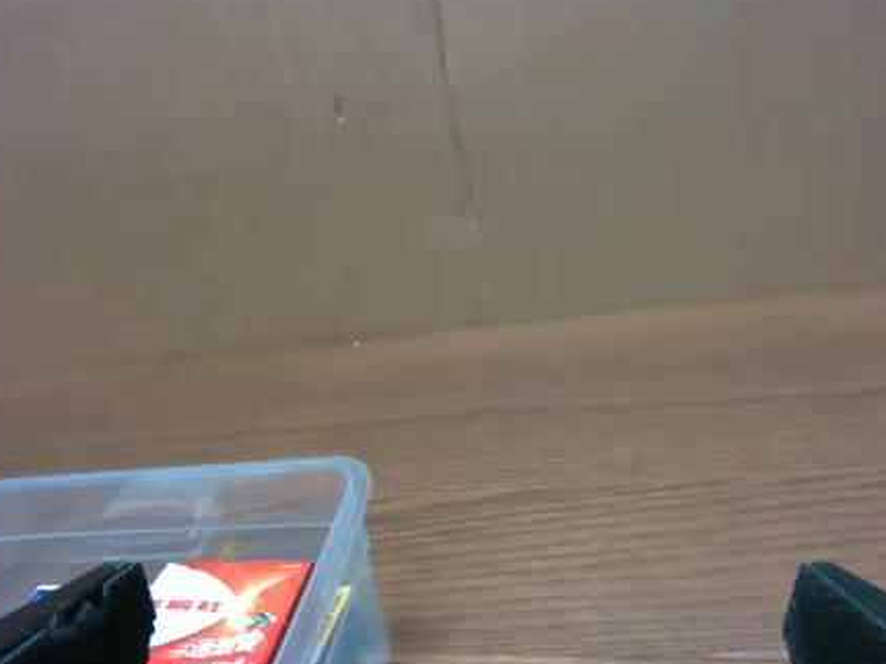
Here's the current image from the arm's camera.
- the red box at x=215, y=611 height off gripper centerline, wrist view: down 5 in
- end effector lateral offset to the red box at x=215, y=611: left 4 in
- the red box at x=215, y=611 along-axis offset from fingertips: 5 in
